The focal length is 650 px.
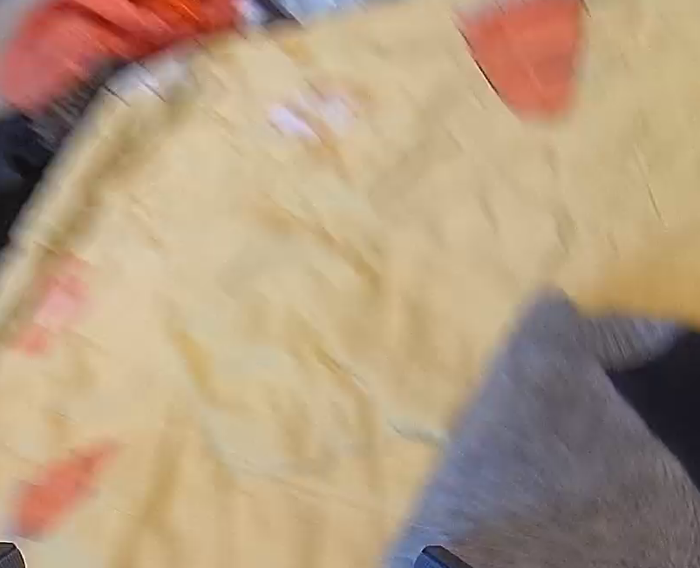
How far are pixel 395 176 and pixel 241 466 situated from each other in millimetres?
178

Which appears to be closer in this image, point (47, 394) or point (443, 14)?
point (47, 394)

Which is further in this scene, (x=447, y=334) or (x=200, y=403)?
(x=200, y=403)

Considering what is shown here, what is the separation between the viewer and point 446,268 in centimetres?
29.3

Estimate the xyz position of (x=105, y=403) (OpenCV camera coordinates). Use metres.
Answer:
(-0.141, 0.068, 0.352)

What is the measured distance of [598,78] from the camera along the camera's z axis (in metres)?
0.325

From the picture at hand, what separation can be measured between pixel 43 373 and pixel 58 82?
1.858 feet

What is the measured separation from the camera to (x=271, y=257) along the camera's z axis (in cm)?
36.0

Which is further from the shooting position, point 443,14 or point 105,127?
point 105,127

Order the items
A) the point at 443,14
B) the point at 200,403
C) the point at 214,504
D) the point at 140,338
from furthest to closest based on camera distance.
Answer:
the point at 443,14 → the point at 140,338 → the point at 200,403 → the point at 214,504

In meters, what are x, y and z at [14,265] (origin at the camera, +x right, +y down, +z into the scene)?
(-0.310, -0.026, 0.551)

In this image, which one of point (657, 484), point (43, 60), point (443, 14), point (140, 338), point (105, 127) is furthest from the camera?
point (43, 60)

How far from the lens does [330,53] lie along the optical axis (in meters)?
0.504

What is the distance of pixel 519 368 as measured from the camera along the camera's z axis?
205 millimetres

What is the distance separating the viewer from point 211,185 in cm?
45.7

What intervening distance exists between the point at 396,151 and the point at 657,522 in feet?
0.865

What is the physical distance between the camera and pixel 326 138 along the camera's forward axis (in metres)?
0.412

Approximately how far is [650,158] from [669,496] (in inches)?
6.74

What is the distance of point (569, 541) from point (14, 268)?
544mm

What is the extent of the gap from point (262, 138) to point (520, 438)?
0.329 m

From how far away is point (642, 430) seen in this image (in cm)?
17.3

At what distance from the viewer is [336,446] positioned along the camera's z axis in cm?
25.4

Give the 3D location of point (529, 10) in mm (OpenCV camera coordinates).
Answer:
(128, -188, 406)
